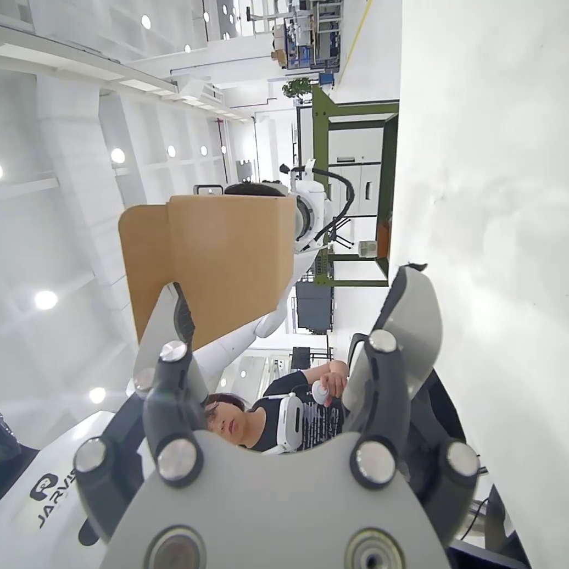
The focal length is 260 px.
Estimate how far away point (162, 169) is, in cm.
453.5
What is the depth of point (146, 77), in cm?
352.6
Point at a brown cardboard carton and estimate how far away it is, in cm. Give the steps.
Position in the image: (227, 248)
Opposite edges: (205, 344), (207, 195)
Apparent span = √((207 - 205)² + (344 - 195)²) = 149 px
Real span ≈ 9.1 cm
Depth = focal length · real span / apparent span = 260 · 9.1 / 149 = 15.9 cm
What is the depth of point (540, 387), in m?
0.198
